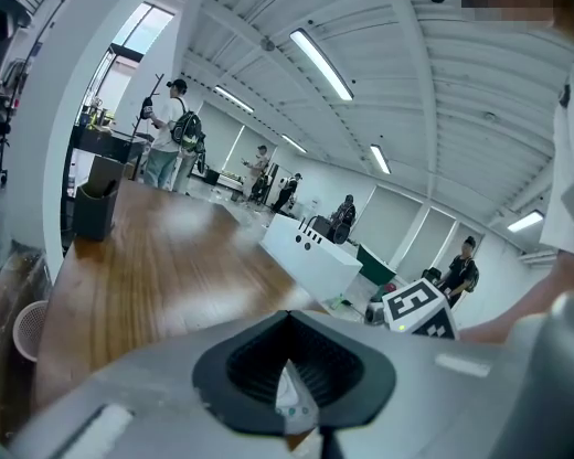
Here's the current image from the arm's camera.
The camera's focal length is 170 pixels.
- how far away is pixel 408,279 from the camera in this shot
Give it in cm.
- 360.8 centimeters
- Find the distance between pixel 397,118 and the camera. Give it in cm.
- 206.6 centimeters
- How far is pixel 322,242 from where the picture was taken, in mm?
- 2344 millimeters
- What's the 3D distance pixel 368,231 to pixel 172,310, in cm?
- 477.6 centimeters
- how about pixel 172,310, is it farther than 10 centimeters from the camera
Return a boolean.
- True
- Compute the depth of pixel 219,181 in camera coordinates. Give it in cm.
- 487.4 centimeters
